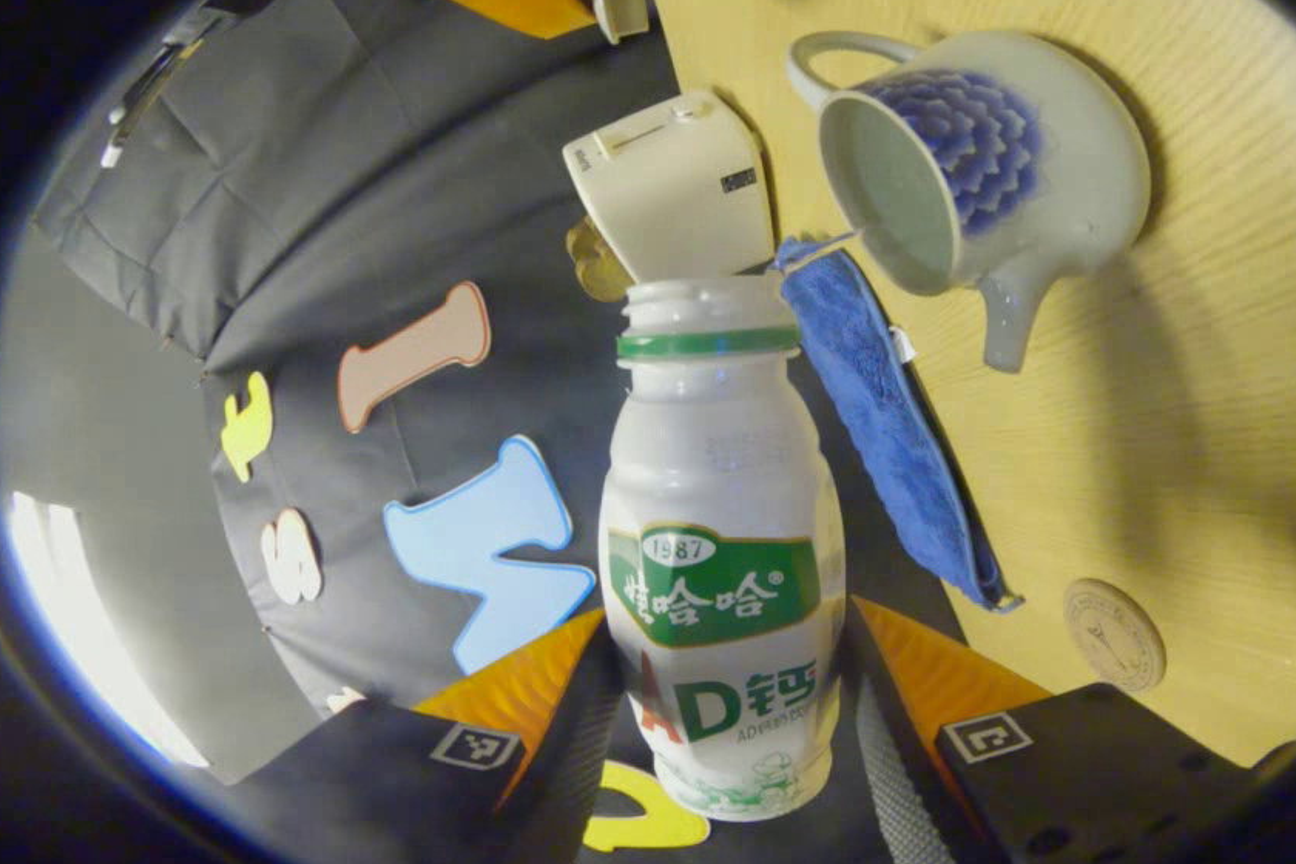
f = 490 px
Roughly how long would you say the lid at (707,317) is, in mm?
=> 34 millimetres
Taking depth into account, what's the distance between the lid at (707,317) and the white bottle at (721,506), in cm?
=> 4.3 centimetres
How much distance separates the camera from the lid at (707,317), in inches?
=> 3.8 inches
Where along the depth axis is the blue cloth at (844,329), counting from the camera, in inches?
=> 15.0 inches
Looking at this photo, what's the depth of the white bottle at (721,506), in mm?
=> 94 millimetres
